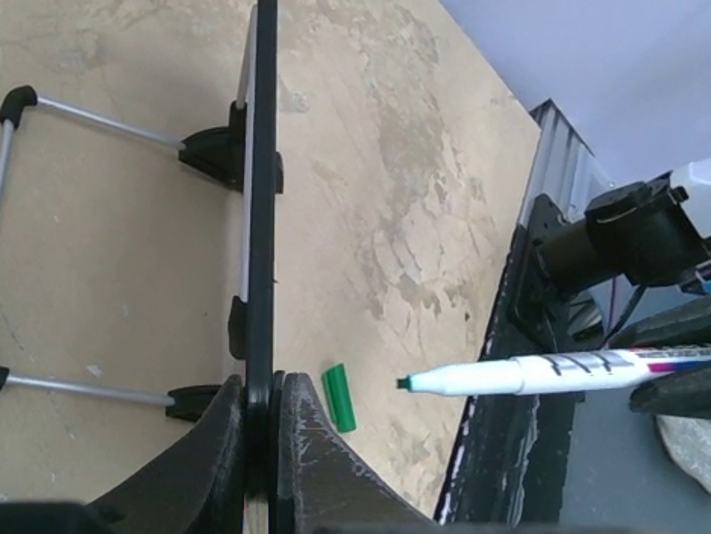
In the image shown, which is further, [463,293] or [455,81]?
[455,81]

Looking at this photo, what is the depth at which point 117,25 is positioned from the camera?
0.404 meters

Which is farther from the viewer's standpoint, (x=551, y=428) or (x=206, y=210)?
(x=551, y=428)

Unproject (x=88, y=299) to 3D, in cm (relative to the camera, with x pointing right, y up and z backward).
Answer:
(-13.5, -1.6, -31.8)

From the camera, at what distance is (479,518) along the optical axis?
451mm

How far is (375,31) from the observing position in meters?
0.631

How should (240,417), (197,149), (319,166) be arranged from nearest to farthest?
(240,417)
(197,149)
(319,166)

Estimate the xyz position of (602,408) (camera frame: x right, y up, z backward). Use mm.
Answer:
(231, -134, -628)

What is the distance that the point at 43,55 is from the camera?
356 millimetres

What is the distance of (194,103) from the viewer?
42.4 cm

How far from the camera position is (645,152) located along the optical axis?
858mm

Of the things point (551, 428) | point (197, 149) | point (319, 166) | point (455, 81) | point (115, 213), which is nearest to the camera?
point (115, 213)

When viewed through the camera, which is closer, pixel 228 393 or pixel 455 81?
pixel 228 393

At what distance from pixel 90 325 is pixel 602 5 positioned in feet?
2.260

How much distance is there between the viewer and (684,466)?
67.9 centimetres

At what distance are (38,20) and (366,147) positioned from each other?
264 mm

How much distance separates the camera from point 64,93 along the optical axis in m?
0.356

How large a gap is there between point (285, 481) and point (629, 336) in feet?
0.432

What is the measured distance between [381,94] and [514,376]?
46.2 cm

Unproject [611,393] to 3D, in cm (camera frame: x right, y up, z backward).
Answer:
(25.0, -12.4, -65.5)

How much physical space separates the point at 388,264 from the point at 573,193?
37.7cm

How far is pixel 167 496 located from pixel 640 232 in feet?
1.774

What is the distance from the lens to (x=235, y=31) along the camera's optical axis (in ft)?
1.590
